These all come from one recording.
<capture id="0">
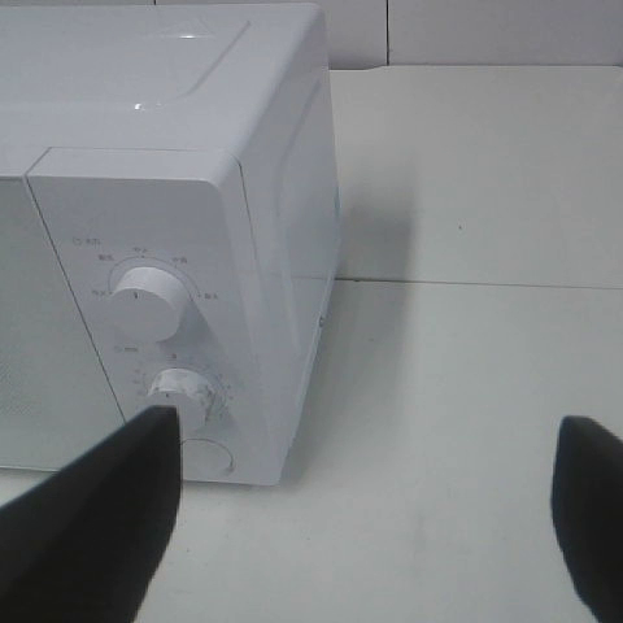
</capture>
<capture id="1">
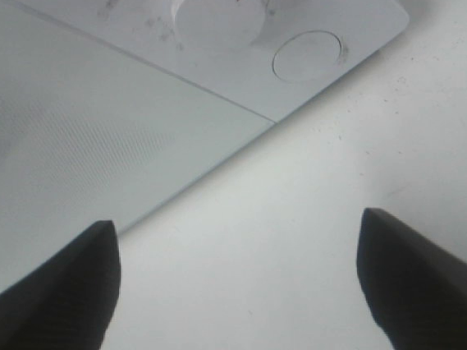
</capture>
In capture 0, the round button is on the left.
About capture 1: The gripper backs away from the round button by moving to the left.
